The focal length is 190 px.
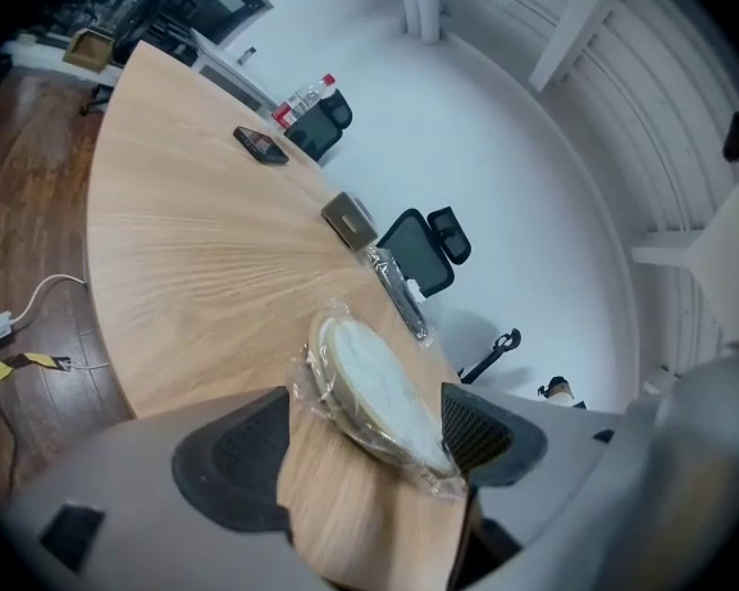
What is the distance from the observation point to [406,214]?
38.60 inches

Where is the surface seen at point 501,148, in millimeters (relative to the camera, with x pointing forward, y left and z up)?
(1218, -1118, 1243)

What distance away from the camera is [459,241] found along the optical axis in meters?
1.076

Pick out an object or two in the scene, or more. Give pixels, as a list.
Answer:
- bagged slipper (375, 381)

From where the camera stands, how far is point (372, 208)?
1545mm

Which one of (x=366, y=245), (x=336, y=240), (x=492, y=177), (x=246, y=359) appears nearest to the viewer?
(x=246, y=359)

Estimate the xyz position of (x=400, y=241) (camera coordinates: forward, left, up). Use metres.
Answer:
(1.033, -0.169, 0.295)

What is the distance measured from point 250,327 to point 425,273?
1116 mm

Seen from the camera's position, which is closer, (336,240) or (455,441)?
(455,441)

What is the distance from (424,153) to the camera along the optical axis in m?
1.372

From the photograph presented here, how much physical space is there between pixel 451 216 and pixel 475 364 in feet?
4.365

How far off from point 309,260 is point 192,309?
0.157 meters

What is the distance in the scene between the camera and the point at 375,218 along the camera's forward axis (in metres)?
1.552

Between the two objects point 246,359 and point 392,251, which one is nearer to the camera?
point 246,359

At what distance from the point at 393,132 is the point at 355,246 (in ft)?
5.387

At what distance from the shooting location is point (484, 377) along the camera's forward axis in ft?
5.244

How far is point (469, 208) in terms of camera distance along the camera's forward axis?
4.557ft

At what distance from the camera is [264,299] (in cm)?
13.3
